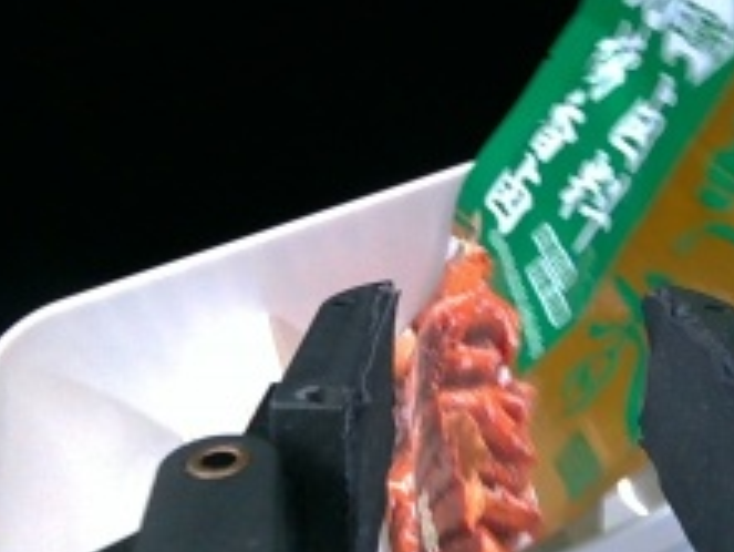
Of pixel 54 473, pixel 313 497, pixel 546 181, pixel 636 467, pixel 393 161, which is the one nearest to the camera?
pixel 313 497

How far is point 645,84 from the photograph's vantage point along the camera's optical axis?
0.612 feet

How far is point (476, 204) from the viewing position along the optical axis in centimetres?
26.6

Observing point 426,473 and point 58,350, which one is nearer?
point 426,473

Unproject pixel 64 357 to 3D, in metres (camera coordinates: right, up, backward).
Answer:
(-0.111, -0.030, -0.280)

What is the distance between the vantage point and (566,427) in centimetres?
17.6

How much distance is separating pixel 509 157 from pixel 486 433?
99 mm

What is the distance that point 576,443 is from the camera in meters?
0.17

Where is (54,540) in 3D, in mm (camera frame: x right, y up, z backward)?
(-101, -86, -245)

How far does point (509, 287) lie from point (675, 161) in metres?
0.07

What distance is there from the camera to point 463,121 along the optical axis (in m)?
1.07

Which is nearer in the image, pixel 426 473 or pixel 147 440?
pixel 426 473

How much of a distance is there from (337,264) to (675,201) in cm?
15.7

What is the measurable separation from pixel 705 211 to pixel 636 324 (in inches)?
1.20

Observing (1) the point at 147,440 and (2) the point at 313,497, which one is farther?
(1) the point at 147,440

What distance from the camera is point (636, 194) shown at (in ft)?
0.59

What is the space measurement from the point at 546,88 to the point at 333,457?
19.8 cm

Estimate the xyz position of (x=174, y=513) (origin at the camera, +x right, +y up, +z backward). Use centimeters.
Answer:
(-1.6, -2.0, -6.2)

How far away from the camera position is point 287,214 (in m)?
1.12

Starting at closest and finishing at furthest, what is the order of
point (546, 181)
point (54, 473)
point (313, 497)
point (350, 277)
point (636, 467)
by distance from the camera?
point (313, 497)
point (636, 467)
point (546, 181)
point (54, 473)
point (350, 277)

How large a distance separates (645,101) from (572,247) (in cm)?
4.5

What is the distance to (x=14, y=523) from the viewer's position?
228 millimetres

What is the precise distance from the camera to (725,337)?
80 millimetres
